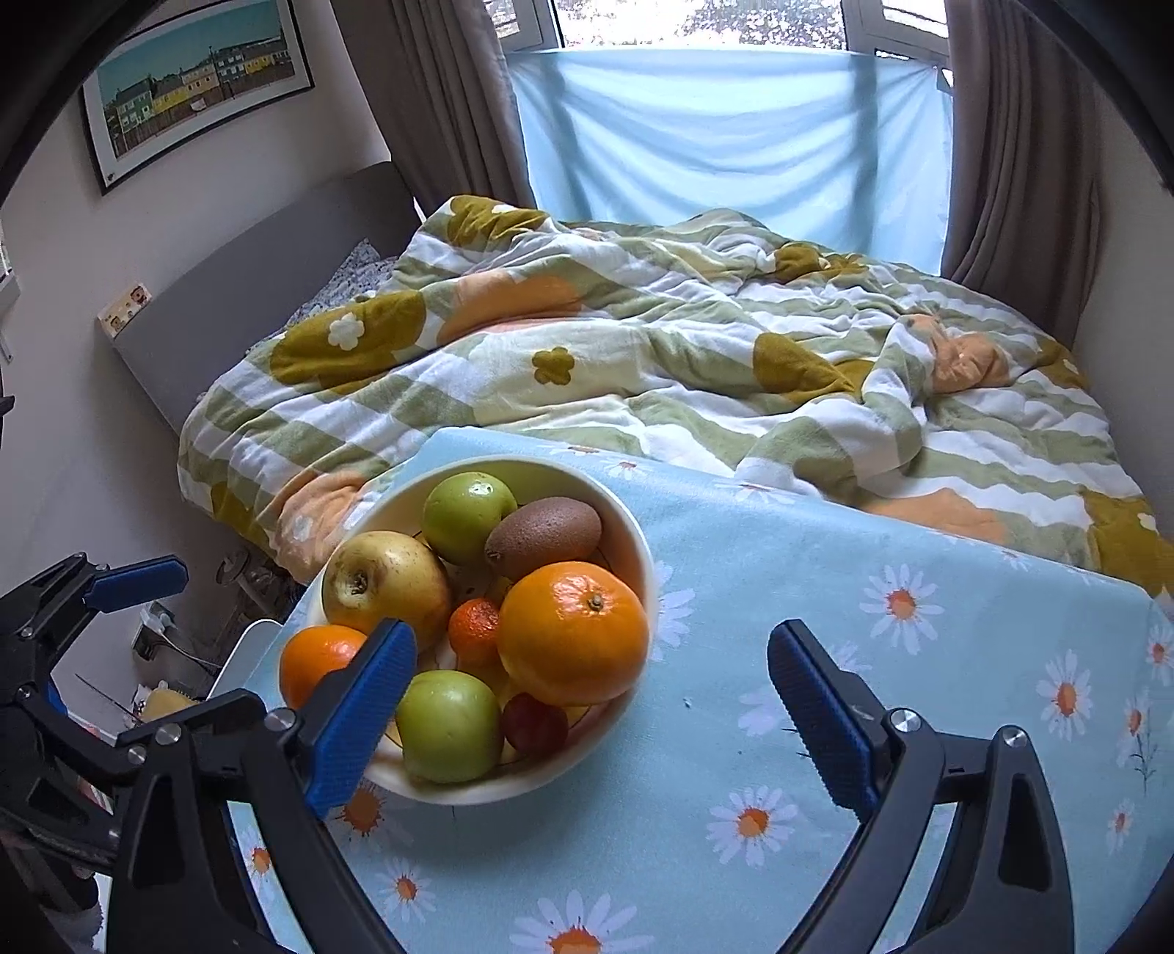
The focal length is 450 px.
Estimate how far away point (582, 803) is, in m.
0.175
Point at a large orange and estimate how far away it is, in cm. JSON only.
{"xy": [572, 630], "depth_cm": 15.5}
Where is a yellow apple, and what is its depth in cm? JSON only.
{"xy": [381, 574], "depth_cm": 19.6}
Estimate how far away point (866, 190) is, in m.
0.869
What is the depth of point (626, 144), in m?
1.058
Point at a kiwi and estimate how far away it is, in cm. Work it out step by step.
Position in the image: (544, 531)
Edges: (485, 553), (598, 517)
Apparent span = √((598 − 485)² + (553 − 517)²) = 119 px
Physical span ≈ 6.0 cm
Distance from the camera = focal length × physical span ÷ apparent span = 450 × 6.0 ÷ 119 = 22.7 cm
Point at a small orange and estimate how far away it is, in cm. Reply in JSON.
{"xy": [315, 650], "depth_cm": 16.1}
